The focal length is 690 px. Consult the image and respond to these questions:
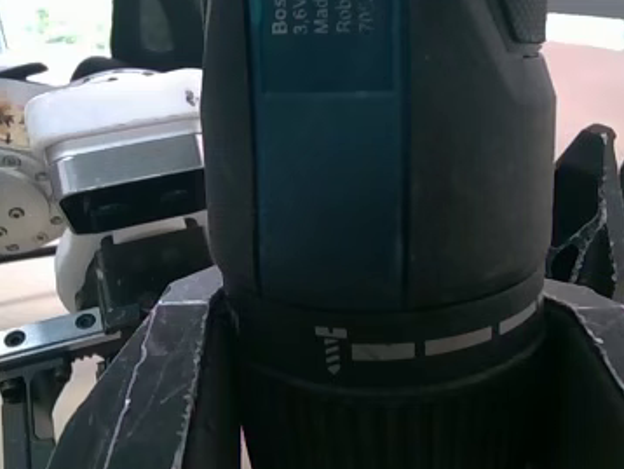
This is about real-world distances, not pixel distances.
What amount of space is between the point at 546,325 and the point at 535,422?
0.012 meters

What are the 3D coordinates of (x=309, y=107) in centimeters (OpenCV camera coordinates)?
(0.0, -1.2, 6.4)

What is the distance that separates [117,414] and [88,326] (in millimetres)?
125

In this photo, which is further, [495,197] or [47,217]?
[47,217]

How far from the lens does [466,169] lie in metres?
0.065

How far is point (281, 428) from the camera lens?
0.255 ft

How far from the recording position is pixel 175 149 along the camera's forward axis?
17.5 centimetres

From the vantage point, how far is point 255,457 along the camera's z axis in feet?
0.282

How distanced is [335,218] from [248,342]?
0.064 feet

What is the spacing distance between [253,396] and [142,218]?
0.353 feet

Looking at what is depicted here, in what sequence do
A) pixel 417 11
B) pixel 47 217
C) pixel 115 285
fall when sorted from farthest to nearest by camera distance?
pixel 47 217 > pixel 115 285 > pixel 417 11

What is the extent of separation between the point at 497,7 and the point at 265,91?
23 millimetres

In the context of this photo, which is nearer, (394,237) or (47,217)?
(394,237)

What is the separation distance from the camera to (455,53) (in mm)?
62

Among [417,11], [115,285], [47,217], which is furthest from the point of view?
[47,217]

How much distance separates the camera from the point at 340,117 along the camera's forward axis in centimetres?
6.4

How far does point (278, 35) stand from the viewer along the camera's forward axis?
0.210 ft

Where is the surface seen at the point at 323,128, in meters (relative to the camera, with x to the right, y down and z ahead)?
(0.001, -0.010, 0.065)

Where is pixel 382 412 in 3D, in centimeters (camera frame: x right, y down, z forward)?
(0.7, 1.8, 7.1)

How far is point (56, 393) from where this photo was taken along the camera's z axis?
183 millimetres

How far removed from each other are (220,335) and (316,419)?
0.56 inches

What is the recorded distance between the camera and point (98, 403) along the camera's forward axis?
6.5 centimetres
